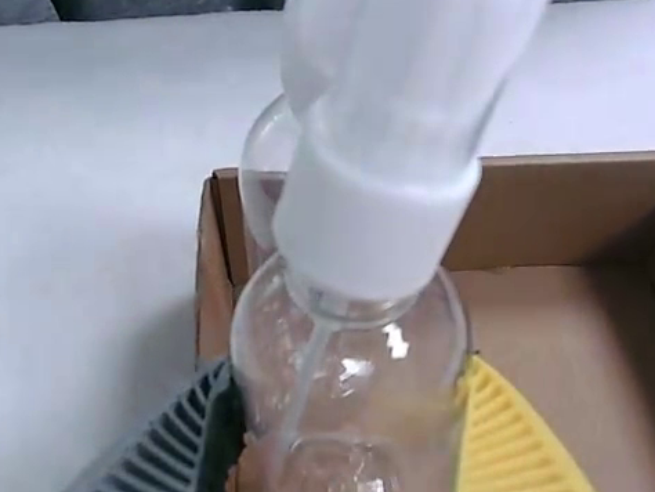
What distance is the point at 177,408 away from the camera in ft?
0.361

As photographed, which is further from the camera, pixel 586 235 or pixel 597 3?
pixel 597 3

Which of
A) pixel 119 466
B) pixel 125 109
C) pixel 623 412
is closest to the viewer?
pixel 119 466

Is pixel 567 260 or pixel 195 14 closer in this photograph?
pixel 567 260

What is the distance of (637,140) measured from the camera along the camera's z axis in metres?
0.337

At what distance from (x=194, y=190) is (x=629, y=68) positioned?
26.4cm

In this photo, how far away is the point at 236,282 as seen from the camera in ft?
0.841

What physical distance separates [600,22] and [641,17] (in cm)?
2.7

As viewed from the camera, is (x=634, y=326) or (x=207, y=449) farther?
(x=634, y=326)

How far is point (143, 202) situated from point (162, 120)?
2.28 inches

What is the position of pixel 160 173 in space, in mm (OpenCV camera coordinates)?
(-82, -35, 308)

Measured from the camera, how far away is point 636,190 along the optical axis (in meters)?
0.245

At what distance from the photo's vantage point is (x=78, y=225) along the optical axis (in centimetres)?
28.4

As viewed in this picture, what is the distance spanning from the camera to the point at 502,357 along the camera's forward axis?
0.256m

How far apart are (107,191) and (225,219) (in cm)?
9.6

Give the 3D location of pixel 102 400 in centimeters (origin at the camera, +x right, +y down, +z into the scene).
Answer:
(-8.4, 5.7, 22.9)

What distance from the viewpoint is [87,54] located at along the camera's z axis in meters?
0.367

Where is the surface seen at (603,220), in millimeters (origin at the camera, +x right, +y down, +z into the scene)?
(113, -10, 259)

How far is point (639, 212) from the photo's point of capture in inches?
10.02

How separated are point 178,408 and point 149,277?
165 mm

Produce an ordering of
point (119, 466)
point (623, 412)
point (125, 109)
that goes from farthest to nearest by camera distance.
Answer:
point (125, 109)
point (623, 412)
point (119, 466)

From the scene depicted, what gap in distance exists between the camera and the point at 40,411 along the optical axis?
22.4 centimetres

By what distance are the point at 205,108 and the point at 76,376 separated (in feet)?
0.532
